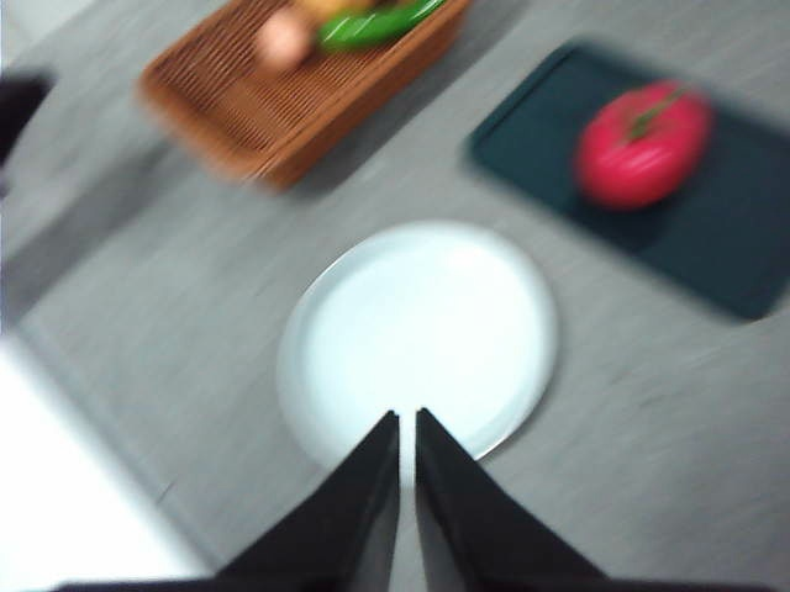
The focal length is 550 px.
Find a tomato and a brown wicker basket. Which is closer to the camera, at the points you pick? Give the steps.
Tomato: pixel (643, 144), depth ~ 37.7 cm
Brown wicker basket: pixel (253, 123), depth ~ 53.6 cm
Compare the depths: 37.7 < 53.6
Answer: tomato
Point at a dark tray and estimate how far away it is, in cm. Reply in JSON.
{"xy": [717, 237], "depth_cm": 40.4}
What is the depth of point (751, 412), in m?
0.349
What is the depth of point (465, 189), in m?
0.468
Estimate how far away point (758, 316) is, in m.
0.375
